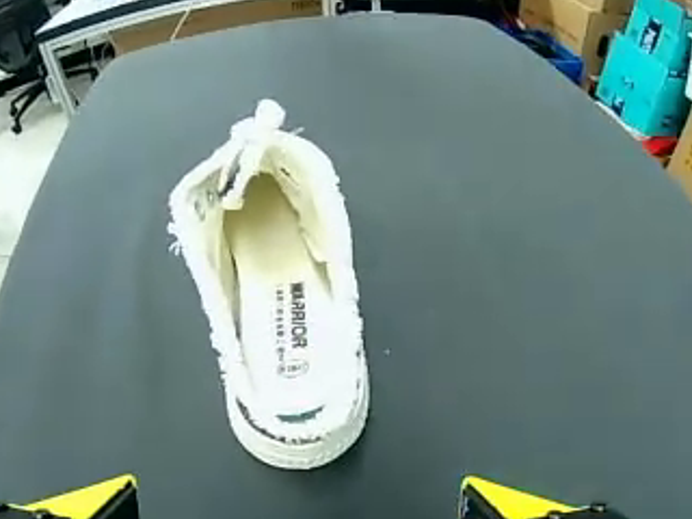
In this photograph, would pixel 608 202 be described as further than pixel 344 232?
Yes

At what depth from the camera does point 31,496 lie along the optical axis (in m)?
0.195

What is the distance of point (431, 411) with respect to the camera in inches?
9.69

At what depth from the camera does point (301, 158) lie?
0.226 metres

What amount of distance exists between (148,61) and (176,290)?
51.5 cm

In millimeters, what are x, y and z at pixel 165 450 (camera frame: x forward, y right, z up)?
(225, -101, -107)

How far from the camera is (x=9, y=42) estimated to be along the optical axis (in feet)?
6.480

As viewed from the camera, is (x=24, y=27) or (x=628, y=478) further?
(x=24, y=27)

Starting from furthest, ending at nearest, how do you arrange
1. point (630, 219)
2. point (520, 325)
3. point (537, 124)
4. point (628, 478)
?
1. point (537, 124)
2. point (630, 219)
3. point (520, 325)
4. point (628, 478)

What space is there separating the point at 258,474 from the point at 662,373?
0.282 metres

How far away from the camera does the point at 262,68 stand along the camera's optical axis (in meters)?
0.570

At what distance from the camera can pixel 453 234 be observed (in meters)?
0.346

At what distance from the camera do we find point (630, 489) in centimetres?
20.8

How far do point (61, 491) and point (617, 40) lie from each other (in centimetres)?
190.3

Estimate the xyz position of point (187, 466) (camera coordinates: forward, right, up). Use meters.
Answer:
(0.220, -0.086, -0.113)

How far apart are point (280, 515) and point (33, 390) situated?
18.9 centimetres

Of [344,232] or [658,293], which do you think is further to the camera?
[658,293]

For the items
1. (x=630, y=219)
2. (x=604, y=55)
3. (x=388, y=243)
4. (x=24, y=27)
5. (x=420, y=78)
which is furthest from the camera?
(x=24, y=27)

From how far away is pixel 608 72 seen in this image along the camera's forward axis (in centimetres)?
144.1

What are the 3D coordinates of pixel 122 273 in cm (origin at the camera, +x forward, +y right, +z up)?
(31.8, -17.0, -0.8)

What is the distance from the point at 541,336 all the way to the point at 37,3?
9.777 ft

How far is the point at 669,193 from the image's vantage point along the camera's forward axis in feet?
1.350

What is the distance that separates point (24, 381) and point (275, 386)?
0.617 ft
